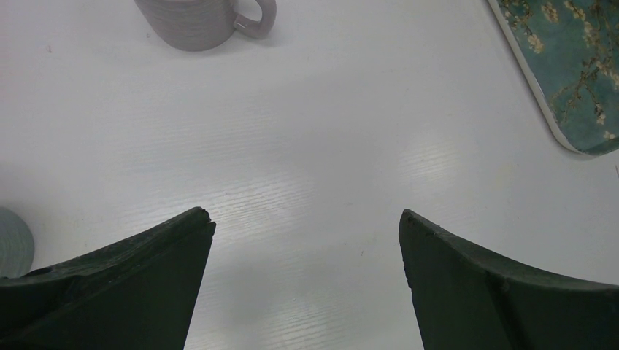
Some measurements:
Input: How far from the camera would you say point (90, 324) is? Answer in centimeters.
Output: 7.0 cm
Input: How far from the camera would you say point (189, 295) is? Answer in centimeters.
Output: 12.4 cm
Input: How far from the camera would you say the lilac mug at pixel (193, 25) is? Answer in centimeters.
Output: 28.4 cm
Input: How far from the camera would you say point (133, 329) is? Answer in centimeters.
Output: 8.6 cm
